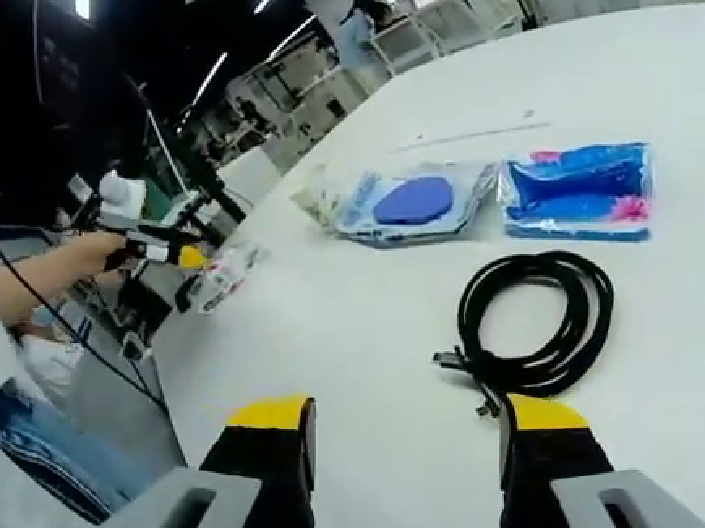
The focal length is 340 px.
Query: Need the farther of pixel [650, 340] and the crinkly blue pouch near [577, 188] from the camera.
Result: crinkly blue pouch near [577, 188]
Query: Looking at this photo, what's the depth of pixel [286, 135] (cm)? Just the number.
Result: 478.3
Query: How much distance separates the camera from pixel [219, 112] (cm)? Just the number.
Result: 491.5
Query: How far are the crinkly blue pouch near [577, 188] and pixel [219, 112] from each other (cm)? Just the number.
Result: 577.5
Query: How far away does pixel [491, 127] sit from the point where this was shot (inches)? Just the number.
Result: 16.7
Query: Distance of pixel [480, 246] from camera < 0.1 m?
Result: no
